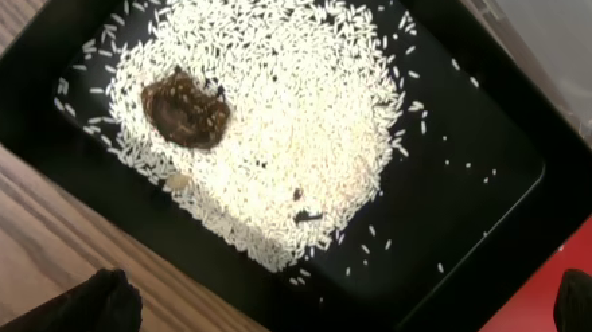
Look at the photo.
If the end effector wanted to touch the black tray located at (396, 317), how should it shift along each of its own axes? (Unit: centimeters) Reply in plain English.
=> Seen from the gripper's frame, the fingertips reach the black tray by moving 3.2 centimetres right, 15.9 centimetres down and 13.5 centimetres forward.
